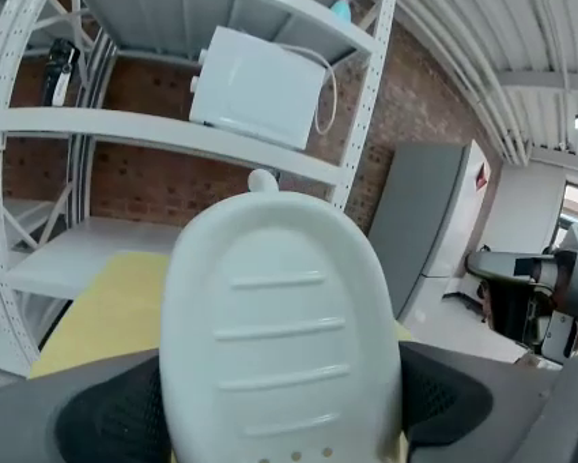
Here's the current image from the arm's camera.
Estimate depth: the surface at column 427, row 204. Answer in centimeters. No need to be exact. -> 112 cm.
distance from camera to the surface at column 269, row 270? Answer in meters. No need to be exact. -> 0.08 m.
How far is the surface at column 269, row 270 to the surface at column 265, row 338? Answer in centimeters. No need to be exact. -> 3 cm.
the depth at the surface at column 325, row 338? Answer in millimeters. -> 75 mm.
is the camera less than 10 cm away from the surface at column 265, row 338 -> Yes.
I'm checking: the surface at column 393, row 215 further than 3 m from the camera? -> No.
